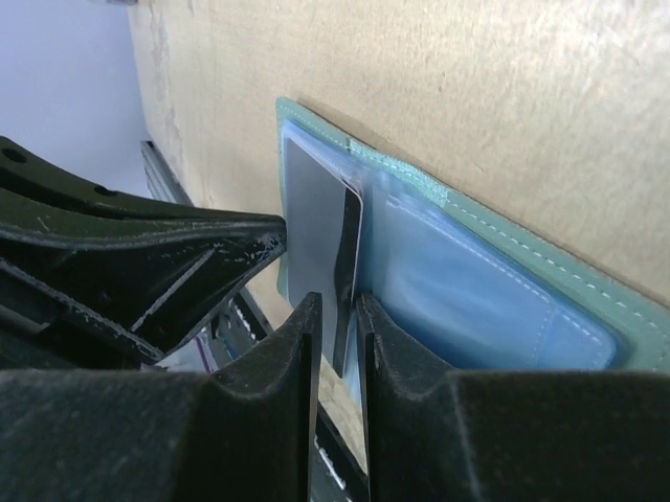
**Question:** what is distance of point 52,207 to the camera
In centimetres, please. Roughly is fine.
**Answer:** 15 centimetres.

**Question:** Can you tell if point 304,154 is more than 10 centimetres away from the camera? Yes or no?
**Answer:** Yes.

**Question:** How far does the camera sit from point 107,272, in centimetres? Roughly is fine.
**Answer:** 16 centimetres.

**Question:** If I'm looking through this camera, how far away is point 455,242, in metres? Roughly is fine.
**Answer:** 0.11 metres.

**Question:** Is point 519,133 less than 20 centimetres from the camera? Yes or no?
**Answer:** Yes.

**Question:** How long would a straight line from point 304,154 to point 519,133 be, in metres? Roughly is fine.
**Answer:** 0.09 metres.

